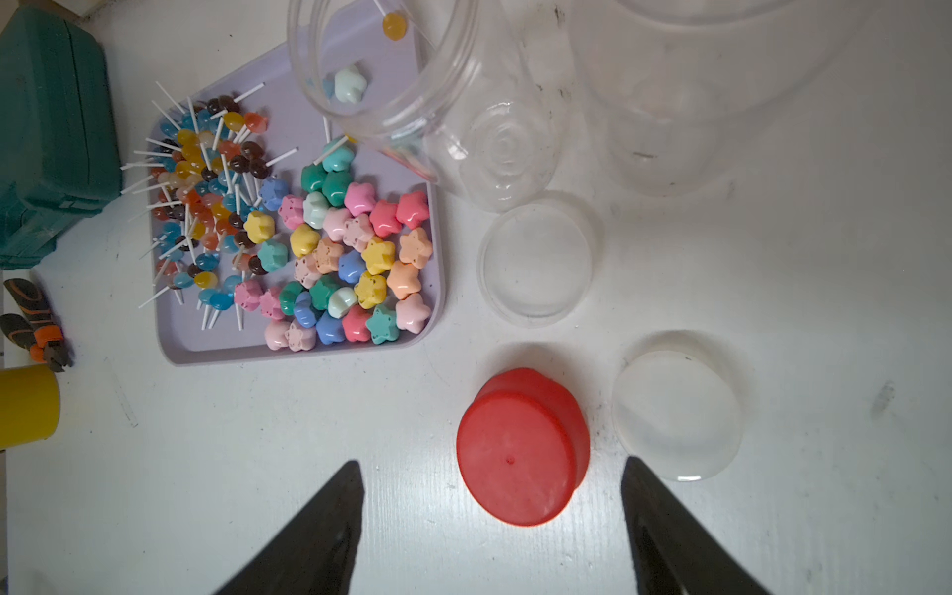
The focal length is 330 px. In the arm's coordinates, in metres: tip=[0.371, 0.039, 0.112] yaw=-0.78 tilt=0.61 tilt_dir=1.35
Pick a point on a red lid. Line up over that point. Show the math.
Red lid: at (523, 465)
Spot straight below the gripper: (537, 407)
Gap right in the picture: about -0.008 m
Gap up in the picture: about -0.028 m
Picture right, in the arm's axes = (cos(yaw), sin(yaw)) = (cos(-0.78), sin(-0.78)) = (0.711, -0.703)
Picture up, in the arm's axes = (-sin(yaw), cos(yaw)) = (0.703, 0.711)
Move = gap right * picture right + gap up * picture up = -0.008 * (0.711, -0.703) + (-0.028) * (0.703, 0.711) = (-0.025, -0.014) m
New position = tip + move = (0.371, 0.039) + (-0.025, -0.014) = (0.346, 0.025) m
Distance to move = sqrt((-0.025)^2 + (-0.014)^2) = 0.029 m
Lined up to begin with (within 0.02 m)? 0.029 >= 0.02, so no
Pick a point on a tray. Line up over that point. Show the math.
Tray: at (190, 345)
Spot straight below the gripper: (537, 407)
Gap right in the picture: about -0.334 m
Gap up in the picture: about 0.010 m
Picture right, in the arm's axes = (cos(yaw), sin(yaw)) = (cos(-0.78), sin(-0.78)) = (0.711, -0.703)
Picture up, in the arm's axes = (-sin(yaw), cos(yaw)) = (0.703, 0.711)
Move = gap right * picture right + gap up * picture up = -0.334 * (0.711, -0.703) + 0.010 * (0.703, 0.711) = (-0.230, 0.242) m
New position = tip + move = (0.371, 0.039) + (-0.230, 0.242) = (0.141, 0.281) m
Distance to move = sqrt((-0.230)^2 + 0.242^2) = 0.334 m
Lined up to begin with (within 0.02 m)? 0.334 >= 0.02, so no
